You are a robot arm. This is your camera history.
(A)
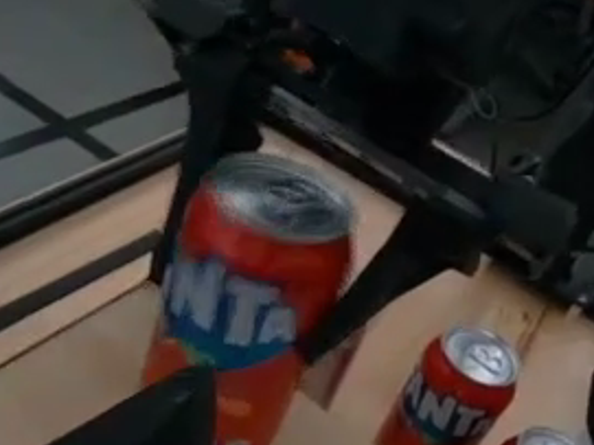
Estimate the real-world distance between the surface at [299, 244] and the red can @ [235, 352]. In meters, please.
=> roughly 0.045 meters
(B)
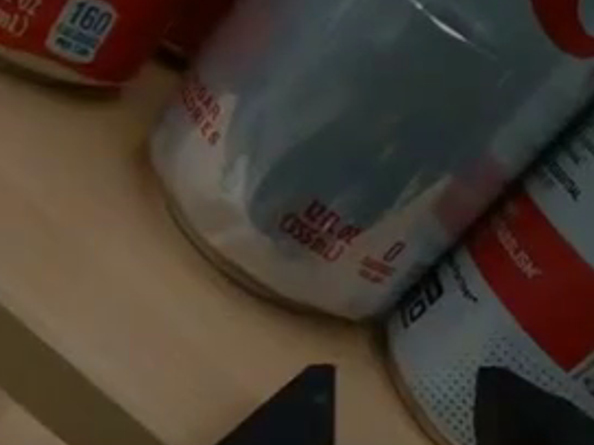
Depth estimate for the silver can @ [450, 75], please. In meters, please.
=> roughly 0.111 meters
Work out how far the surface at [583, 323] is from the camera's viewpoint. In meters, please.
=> roughly 0.114 meters
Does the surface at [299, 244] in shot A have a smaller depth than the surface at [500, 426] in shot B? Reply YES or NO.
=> NO
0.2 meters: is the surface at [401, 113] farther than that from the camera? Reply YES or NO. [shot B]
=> NO
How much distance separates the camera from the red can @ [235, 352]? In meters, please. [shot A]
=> roughly 0.247 meters
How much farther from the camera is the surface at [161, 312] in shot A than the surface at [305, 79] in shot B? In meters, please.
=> 0.144 meters
